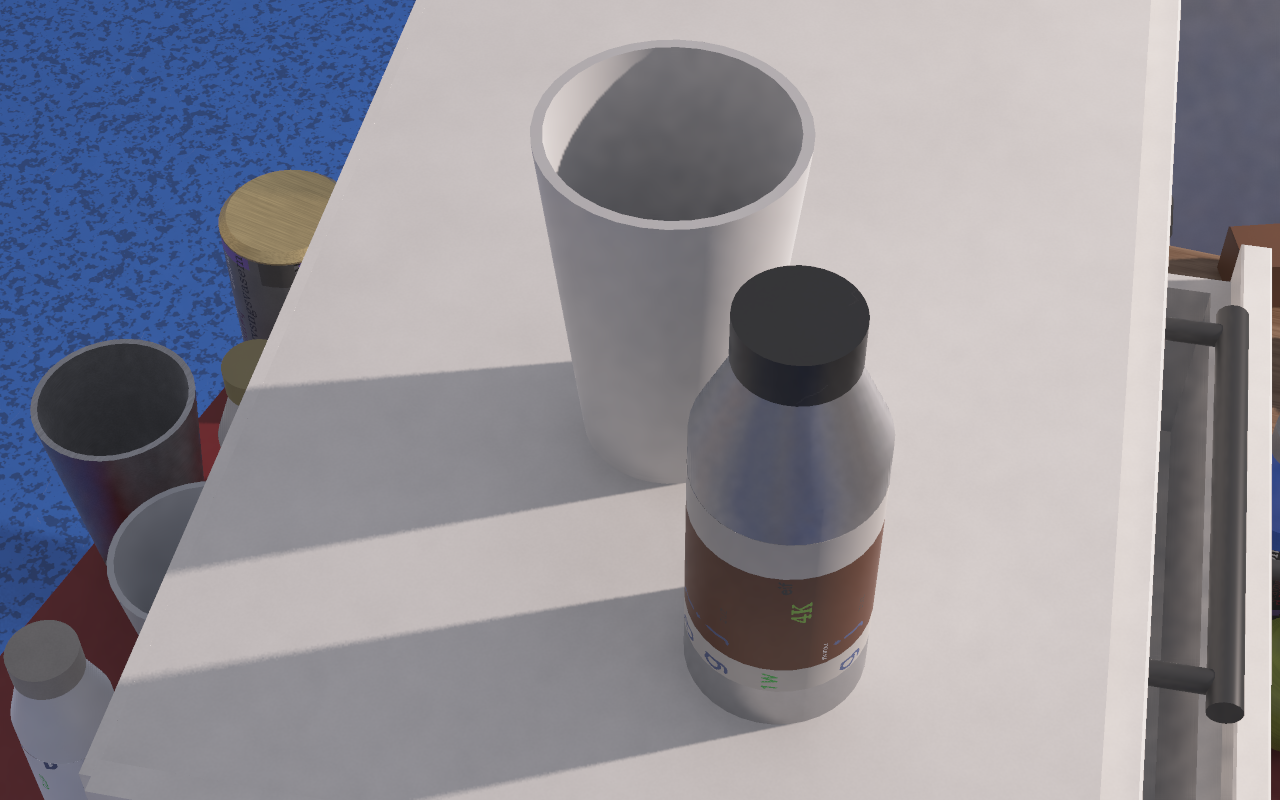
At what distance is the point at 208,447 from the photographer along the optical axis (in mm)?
1070

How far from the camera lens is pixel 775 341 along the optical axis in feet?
1.450

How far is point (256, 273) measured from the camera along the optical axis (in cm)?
99.9

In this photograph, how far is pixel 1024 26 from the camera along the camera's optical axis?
70.9cm

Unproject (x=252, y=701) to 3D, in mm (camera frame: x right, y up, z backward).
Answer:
(-99, -77, -531)

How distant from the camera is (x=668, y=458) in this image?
0.567 m

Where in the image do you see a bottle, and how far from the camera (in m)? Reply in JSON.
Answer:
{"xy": [786, 501], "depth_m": 0.459}

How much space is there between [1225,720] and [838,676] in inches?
5.96

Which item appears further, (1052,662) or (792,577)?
(1052,662)

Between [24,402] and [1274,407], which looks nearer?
[1274,407]

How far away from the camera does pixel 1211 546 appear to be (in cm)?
64.1

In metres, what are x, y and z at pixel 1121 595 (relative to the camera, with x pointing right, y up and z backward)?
(0.131, -0.053, -0.565)

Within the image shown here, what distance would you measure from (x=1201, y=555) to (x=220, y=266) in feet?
5.778

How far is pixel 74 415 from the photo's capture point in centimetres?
97.9

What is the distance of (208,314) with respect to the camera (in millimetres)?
2315

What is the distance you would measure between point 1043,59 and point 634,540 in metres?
0.244

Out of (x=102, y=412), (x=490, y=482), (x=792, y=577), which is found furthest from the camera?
(x=102, y=412)

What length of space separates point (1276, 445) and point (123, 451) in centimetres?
54.0
